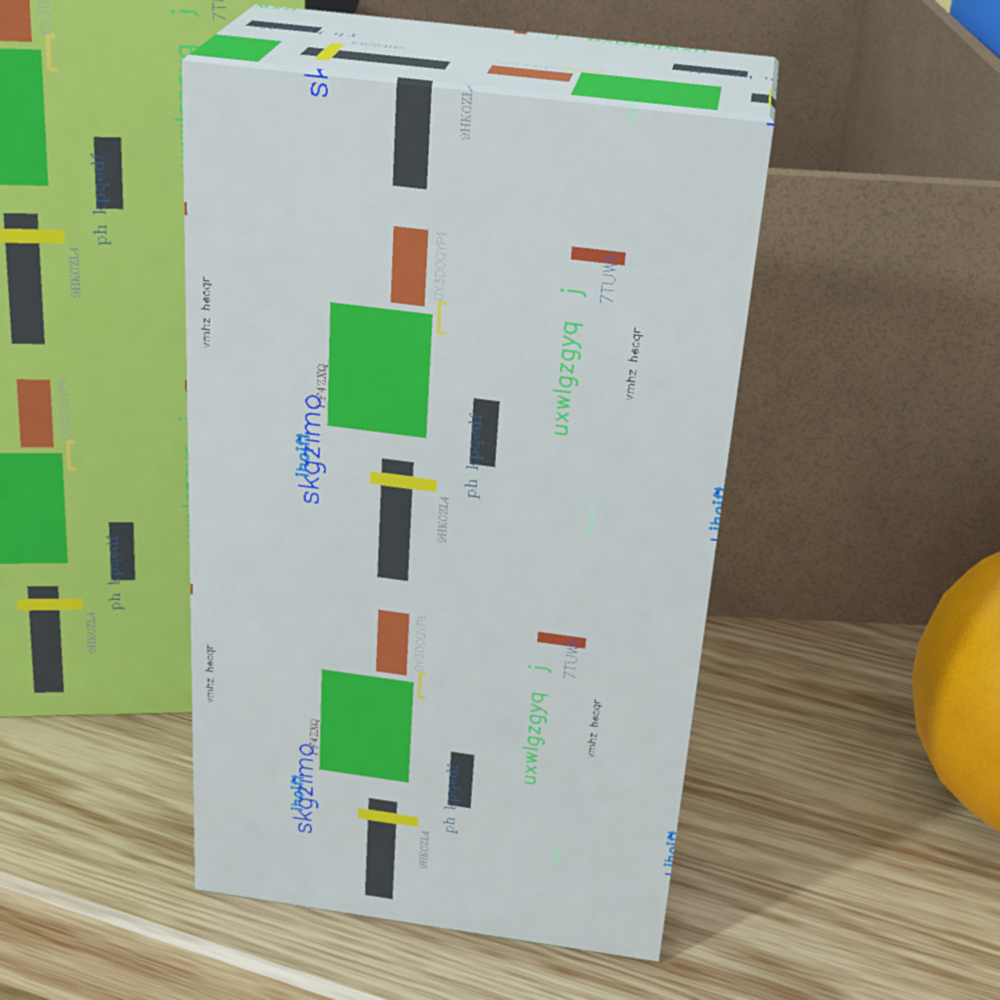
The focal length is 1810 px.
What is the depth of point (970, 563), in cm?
46.9
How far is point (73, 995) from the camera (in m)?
0.37
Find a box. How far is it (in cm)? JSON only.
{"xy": [458, 459], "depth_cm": 31.1}
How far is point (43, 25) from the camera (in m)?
0.34
